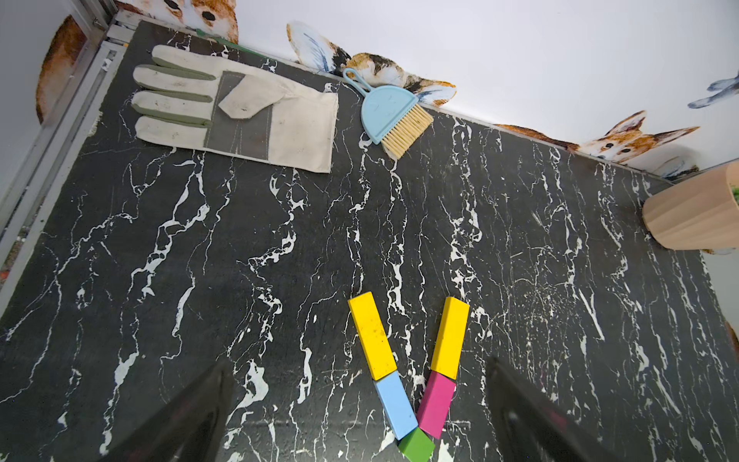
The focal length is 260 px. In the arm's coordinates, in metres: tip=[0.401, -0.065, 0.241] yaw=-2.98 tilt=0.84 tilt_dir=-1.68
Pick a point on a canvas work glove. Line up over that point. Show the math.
Canvas work glove: pixel (239, 112)
Going straight down, the gripper lands at: (306, 336)
Error right in the image: about -0.105 m
Error up in the image: about 0.261 m
Image right, in the arm's axes = (cos(yaw), sin(yaw)) = (cos(-2.98), sin(-2.98)) = (-0.987, -0.161)
Image up, in the arm's axes = (-sin(yaw), cos(yaw)) = (0.161, -0.987)
Move = error right * image right + error up * image up = -0.105 * (-0.987, -0.161) + 0.261 * (0.161, -0.987) = (0.146, -0.241) m
Target = tip + move = (0.401, -0.065) + (0.146, -0.241) = (0.547, -0.306) m
Length of the move = sqrt(0.146^2 + (-0.241)^2) = 0.282 m
Lined up already (within 0.02 m)? 0.282 >= 0.02, so no
